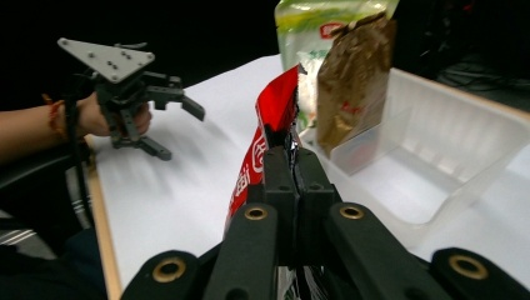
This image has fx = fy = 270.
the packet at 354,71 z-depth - 24 centimetres
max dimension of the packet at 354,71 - 12 centimetres
